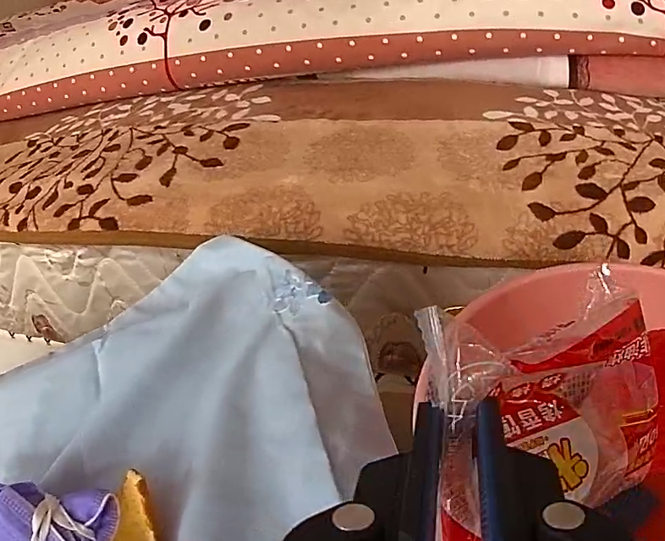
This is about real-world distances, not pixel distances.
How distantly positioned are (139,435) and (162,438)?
15 millimetres

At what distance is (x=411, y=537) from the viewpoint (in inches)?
2.92

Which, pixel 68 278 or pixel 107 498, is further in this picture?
pixel 68 278

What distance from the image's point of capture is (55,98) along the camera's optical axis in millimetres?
687

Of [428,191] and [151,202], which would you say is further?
[151,202]

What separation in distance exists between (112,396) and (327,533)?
0.801 feet

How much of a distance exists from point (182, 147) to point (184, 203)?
0.099m

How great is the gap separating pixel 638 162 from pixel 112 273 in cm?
53.4

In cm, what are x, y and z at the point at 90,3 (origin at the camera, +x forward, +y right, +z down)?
(125.1, -74.2, -74.6)

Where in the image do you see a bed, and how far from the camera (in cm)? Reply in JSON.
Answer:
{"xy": [370, 173], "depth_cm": 44.2}

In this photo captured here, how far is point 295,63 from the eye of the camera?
588mm

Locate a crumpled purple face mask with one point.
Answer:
(32,508)

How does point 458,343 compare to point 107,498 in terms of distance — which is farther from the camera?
point 107,498

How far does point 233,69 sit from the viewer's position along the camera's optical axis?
61.0cm

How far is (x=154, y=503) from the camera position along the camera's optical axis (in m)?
0.229

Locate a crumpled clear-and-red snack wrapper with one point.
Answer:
(565, 411)

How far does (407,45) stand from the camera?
0.543 meters

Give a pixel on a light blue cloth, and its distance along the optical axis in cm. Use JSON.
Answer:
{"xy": [184, 394], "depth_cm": 28.2}

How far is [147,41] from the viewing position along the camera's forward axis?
61.9 centimetres

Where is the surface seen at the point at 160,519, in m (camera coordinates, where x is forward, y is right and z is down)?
(0.222, -0.089, 0.116)

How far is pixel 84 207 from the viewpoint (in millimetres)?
482
